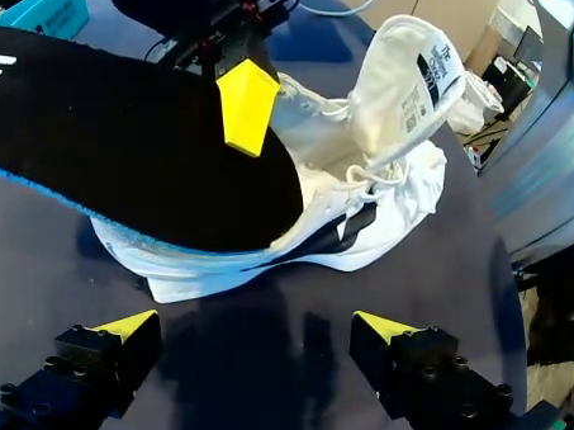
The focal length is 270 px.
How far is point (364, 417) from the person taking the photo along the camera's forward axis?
16.7 centimetres

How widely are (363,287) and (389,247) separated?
0.04 meters

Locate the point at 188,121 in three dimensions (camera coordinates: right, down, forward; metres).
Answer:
(-0.038, -0.037, 0.094)

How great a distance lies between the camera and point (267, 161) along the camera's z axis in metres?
0.13

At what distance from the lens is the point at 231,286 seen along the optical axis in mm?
194

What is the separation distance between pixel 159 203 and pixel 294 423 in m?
0.19

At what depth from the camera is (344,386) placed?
17.8cm

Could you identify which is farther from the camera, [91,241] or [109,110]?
[91,241]

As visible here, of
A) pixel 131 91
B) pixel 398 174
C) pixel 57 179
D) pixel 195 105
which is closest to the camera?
pixel 57 179

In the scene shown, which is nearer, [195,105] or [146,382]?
[195,105]

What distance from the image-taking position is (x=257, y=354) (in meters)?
0.18

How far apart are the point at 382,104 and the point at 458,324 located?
219 mm

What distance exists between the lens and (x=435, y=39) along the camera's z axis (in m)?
0.10

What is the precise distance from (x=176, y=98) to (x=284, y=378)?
0.19 m

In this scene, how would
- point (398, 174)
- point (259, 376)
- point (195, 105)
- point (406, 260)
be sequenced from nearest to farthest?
point (195, 105)
point (398, 174)
point (259, 376)
point (406, 260)

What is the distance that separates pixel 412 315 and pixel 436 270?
5.4 centimetres

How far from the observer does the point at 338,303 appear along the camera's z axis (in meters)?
0.21

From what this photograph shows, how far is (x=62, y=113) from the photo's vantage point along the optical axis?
0.06m

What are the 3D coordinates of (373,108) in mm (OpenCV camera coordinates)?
(54, -65, 150)

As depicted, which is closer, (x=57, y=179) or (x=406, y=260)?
(x=57, y=179)

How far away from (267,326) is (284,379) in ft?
0.15

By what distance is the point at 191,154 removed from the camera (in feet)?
0.31

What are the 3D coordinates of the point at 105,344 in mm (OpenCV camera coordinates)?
(-53, 39, 59)
